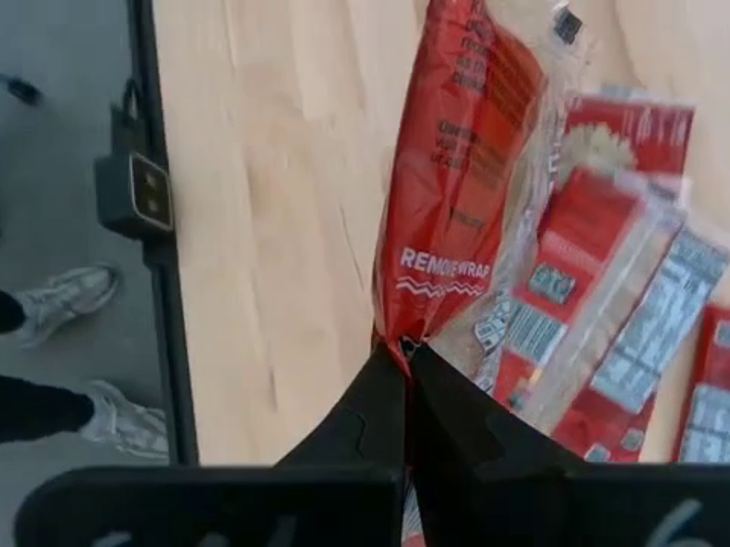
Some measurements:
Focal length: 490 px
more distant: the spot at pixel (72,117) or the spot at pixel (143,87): The spot at pixel (72,117).
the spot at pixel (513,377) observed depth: 28.6 centimetres.
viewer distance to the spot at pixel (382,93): 35.2 centimetres.
